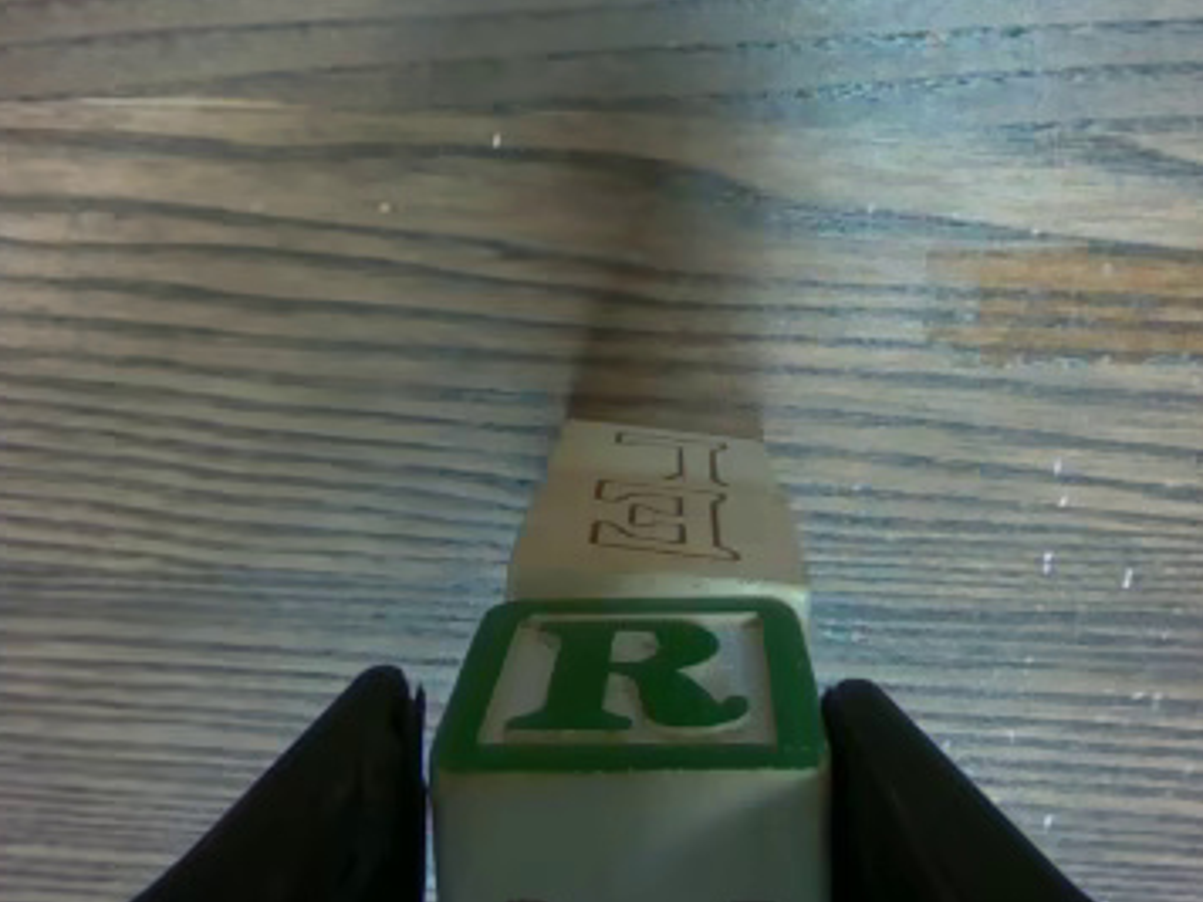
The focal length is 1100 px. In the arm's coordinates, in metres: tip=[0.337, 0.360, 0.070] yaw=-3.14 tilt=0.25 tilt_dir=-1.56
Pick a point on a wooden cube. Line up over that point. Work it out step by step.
Wooden cube: at (630, 758)
Spot straight below the gripper: (644, 732)
Error right in the image ≈ -0.001 m
Error up in the image ≈ 0.005 m (measured in the arm's xy plane; from this camera angle, the point appears below the landing spot)
Image right, in the arm's axes = (cos(yaw), sin(yaw)) = (cos(-3.14), sin(-3.14)) = (-1.000, -0.002)
Image up, in the arm's axes = (-sin(yaw), cos(yaw)) = (0.002, -1.000)
Move = error right × image right + error up × image up = -0.001 × (-1.000, -0.002) + 0.005 × (0.002, -1.000) = (0.001, -0.005) m
Target = tip + move = (0.337, 0.360) + (0.001, -0.005) = (0.338, 0.355) m
Length of the move = √(0.001² + (-0.005)²) = 0.005 m
Lined up to begin with (within 0.02 m)? 0.005 < 0.02, so yes
